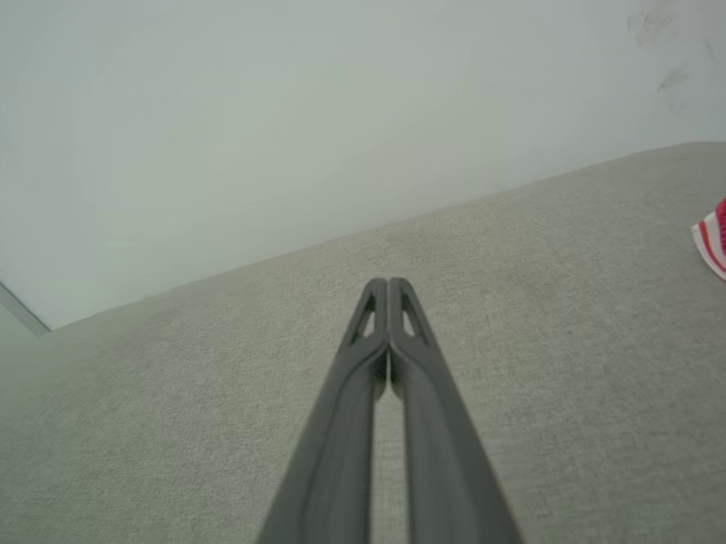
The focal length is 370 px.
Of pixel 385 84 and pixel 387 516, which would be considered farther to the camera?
pixel 385 84

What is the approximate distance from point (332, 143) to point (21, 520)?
56.6 centimetres

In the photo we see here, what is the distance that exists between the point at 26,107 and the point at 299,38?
511 mm

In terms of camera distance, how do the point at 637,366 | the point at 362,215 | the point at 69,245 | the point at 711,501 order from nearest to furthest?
the point at 711,501, the point at 637,366, the point at 362,215, the point at 69,245

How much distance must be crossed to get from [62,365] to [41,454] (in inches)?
6.85

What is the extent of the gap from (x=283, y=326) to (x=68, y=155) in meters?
0.64

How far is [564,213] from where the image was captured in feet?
1.11

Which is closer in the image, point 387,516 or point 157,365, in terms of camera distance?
point 387,516

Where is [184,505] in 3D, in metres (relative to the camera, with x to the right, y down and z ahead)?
(-0.108, 0.141, 0.227)

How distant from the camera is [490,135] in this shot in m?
0.58

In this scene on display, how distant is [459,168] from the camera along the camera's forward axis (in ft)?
2.02

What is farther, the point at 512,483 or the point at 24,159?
the point at 24,159

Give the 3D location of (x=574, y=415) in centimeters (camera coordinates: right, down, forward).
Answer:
(10.8, 7.3, 18.3)

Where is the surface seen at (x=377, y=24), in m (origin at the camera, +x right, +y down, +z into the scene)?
(0.021, -0.355, 0.523)

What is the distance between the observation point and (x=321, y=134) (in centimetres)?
61.6

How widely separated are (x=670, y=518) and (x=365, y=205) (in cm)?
59.0

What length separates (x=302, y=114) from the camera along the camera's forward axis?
1.976ft

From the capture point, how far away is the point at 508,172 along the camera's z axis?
23.95 inches

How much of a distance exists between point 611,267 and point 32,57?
34.53 inches

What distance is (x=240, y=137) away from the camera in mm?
635

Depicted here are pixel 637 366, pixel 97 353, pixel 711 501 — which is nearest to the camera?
pixel 711 501

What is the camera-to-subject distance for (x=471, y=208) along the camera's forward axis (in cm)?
42.9

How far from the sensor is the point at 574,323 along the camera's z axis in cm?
22.6
